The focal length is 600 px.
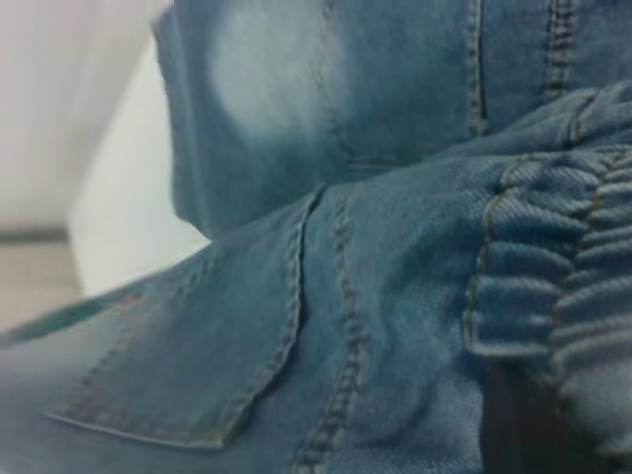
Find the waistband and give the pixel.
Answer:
(573, 285)

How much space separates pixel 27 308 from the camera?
0.980 meters

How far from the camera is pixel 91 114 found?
2.571 ft

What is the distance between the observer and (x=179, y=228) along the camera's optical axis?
2.008ft

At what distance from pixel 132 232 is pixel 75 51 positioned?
21.0 centimetres

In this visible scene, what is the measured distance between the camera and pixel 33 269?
0.999m

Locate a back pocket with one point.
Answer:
[198,364]

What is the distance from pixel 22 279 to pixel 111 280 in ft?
0.794

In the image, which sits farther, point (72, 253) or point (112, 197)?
point (72, 253)

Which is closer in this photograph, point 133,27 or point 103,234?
point 133,27

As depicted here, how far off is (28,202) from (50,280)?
0.457 ft

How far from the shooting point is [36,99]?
0.722 m

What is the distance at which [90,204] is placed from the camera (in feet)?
2.774

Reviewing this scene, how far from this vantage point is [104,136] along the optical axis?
2.464 ft

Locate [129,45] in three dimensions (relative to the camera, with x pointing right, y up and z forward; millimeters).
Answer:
(-202, 219, 676)

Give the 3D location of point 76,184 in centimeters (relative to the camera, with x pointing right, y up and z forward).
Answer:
(-36.7, 9.1, 94.9)

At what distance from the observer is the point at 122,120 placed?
2.262 ft

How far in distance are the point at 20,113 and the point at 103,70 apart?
0.124 m

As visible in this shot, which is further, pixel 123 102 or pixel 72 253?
pixel 72 253
